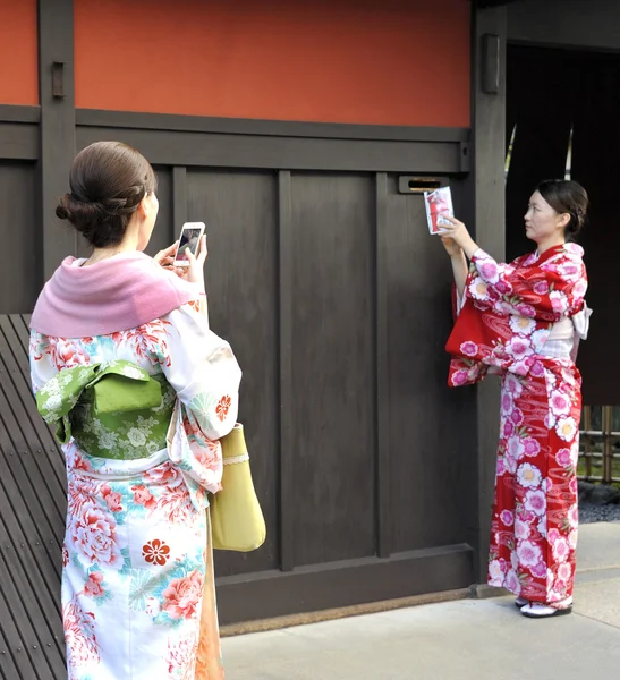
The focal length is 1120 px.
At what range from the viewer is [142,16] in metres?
4.32

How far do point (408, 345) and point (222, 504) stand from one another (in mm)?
2325

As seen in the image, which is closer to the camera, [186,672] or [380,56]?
[186,672]

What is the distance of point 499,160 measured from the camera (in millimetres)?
5129

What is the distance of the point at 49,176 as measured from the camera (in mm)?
4102

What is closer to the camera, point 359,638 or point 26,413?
point 26,413

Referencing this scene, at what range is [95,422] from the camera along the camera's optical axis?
2.72 m

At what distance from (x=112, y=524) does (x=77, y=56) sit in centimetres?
214

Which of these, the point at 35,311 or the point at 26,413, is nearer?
the point at 35,311

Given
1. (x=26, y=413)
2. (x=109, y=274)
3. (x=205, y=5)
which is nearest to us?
(x=109, y=274)

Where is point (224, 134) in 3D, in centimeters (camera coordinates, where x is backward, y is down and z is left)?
(-452, -83, 34)

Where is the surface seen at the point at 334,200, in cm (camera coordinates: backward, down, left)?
(-487, -61, -11)

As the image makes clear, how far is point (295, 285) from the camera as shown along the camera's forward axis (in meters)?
4.77

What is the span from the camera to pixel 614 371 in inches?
283

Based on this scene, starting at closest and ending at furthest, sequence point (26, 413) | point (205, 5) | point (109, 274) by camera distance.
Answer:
1. point (109, 274)
2. point (26, 413)
3. point (205, 5)

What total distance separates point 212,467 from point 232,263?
1.97 meters

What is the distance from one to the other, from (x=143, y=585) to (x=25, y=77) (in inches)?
85.3

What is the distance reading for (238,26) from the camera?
14.9 ft

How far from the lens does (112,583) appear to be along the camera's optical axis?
2.74 meters

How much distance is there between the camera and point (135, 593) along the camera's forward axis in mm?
2723

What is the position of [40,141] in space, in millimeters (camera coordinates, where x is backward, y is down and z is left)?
(-4113, -731, 992)

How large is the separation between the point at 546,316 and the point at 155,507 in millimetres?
2545

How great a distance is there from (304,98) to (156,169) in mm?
730
